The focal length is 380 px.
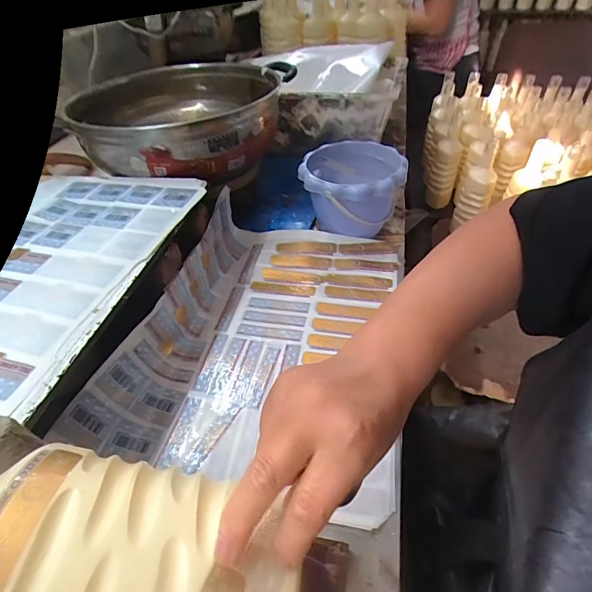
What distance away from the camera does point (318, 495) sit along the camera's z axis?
0.623 ft

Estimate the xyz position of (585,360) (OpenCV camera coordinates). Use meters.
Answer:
(0.165, 0.037, 0.218)

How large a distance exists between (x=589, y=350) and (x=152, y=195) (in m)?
0.469

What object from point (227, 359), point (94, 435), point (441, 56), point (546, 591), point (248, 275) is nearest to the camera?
point (546, 591)

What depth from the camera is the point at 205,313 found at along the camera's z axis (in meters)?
0.512

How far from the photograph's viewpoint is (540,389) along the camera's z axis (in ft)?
0.816

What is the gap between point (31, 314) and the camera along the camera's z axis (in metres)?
0.354

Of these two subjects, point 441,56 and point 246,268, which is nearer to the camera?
point 246,268

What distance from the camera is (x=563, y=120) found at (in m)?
1.071

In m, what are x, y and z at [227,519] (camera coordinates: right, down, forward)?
(-0.034, 0.112, 0.191)

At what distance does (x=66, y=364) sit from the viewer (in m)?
0.313

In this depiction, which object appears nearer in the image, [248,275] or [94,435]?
[94,435]

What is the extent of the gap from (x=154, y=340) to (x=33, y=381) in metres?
0.145

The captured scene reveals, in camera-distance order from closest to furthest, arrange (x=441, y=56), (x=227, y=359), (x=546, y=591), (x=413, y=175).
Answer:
(x=546, y=591) < (x=227, y=359) < (x=413, y=175) < (x=441, y=56)

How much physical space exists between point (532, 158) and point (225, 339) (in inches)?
34.85

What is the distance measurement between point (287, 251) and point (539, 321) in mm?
348

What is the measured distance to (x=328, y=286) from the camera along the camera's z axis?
1.758ft

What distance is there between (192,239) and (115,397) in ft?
0.647

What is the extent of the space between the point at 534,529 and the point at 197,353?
36.7 cm

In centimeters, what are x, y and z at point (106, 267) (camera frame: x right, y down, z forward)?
(-19.4, -2.9, 39.1)

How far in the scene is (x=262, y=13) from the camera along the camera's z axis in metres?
1.139

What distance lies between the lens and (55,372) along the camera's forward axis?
308mm

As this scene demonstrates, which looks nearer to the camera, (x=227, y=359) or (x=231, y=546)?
(x=231, y=546)
